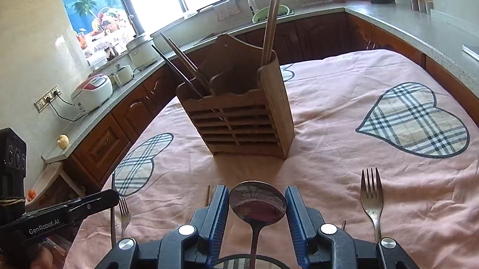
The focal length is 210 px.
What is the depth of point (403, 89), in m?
0.309
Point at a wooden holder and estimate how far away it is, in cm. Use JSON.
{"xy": [248, 115], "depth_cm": 26.7}
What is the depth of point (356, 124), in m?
0.292
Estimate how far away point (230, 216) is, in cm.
24.1
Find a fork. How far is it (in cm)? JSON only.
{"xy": [370, 189], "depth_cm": 20.1}
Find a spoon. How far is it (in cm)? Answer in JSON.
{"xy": [257, 203], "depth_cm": 11.1}
